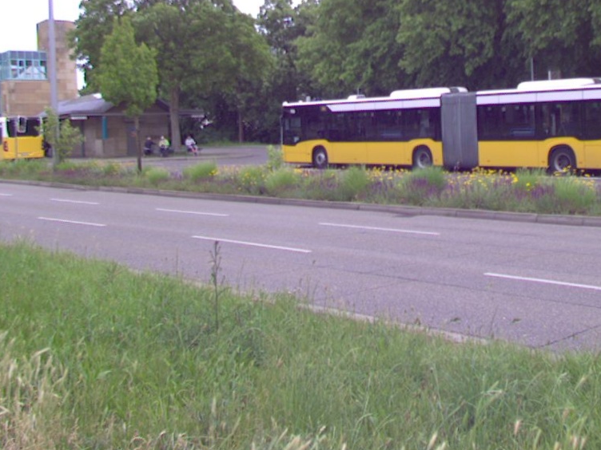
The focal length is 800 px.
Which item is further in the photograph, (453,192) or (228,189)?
(228,189)

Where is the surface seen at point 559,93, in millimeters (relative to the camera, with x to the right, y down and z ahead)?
(8272, -4034, 24619)

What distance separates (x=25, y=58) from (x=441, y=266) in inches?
2647

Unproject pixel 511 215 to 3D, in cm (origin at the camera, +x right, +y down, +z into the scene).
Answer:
(424, -19, 1581)

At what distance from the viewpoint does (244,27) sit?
5058 centimetres

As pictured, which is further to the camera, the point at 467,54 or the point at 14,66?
the point at 14,66

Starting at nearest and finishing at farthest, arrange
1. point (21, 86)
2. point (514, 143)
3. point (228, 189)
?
point (228, 189) → point (514, 143) → point (21, 86)

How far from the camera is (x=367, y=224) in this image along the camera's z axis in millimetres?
15750

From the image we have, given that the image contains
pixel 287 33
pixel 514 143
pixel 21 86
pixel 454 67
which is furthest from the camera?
pixel 287 33

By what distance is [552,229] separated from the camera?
14350mm

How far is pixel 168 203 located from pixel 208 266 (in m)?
13.8

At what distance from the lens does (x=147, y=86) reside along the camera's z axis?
29613 mm

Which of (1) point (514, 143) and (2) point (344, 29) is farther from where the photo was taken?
(2) point (344, 29)

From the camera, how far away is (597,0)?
25.6 m

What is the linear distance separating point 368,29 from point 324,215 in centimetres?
2074

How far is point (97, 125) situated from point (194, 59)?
956cm

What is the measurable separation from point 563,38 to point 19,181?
23.1 m

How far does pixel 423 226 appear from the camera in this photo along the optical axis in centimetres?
1499

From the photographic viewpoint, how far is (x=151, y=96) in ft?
94.6

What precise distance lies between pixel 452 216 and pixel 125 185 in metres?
14.6

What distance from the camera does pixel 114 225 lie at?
16.7 m

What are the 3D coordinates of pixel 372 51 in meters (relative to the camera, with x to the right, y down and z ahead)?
(3.36, -7.82, 36.30)

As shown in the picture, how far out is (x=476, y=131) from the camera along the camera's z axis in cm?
2737
